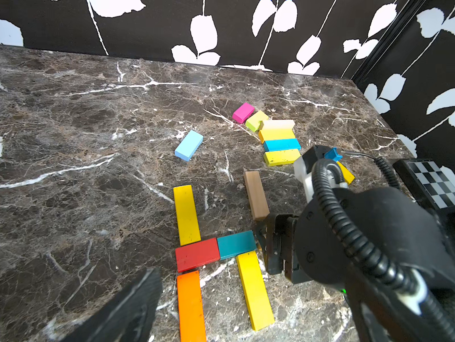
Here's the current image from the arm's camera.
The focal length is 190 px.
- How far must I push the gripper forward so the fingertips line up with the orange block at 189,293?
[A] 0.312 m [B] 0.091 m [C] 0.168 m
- B
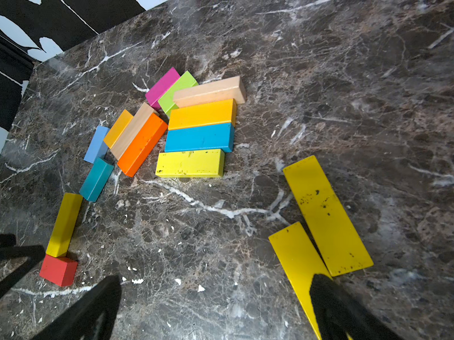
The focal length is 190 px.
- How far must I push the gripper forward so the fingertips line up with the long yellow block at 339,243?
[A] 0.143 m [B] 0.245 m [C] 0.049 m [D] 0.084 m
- C
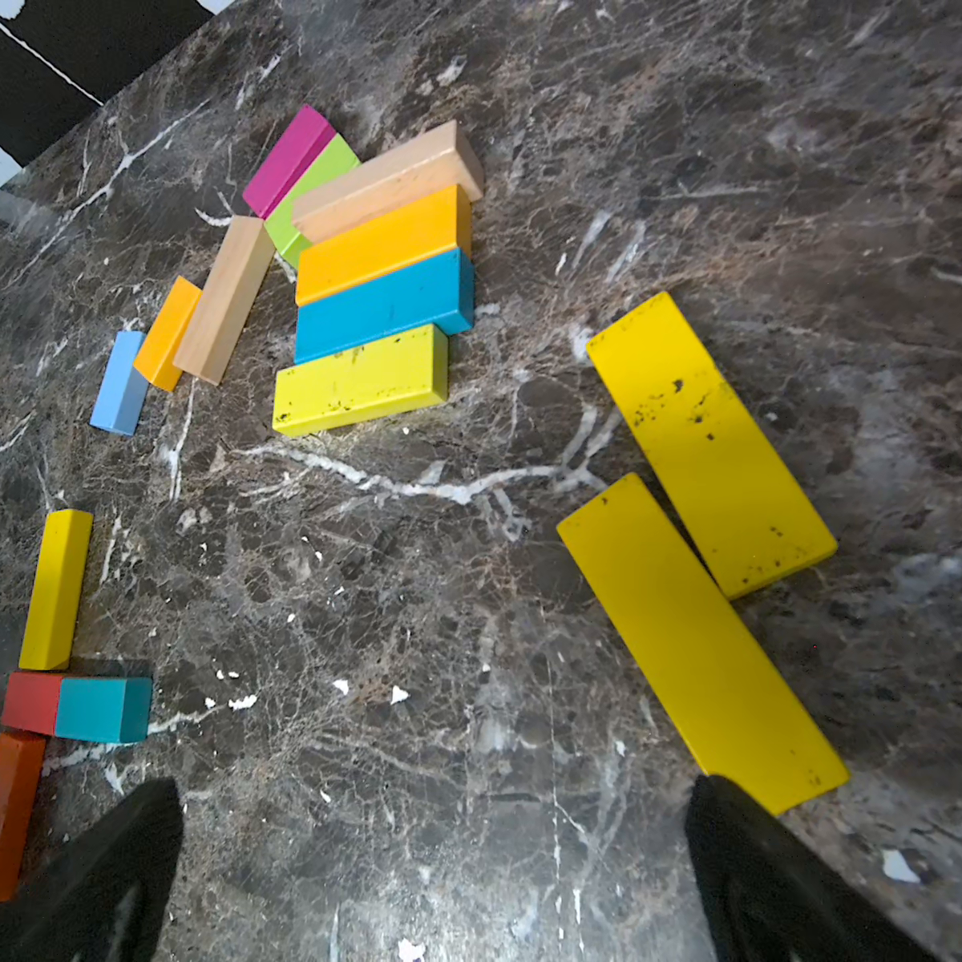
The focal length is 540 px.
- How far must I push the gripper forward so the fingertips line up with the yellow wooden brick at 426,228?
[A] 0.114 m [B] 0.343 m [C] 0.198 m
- C
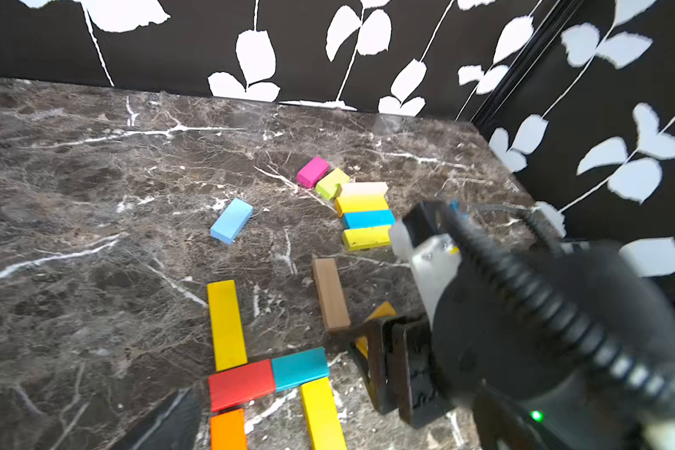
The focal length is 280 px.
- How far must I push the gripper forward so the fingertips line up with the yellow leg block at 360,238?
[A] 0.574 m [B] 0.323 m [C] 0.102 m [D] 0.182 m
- B
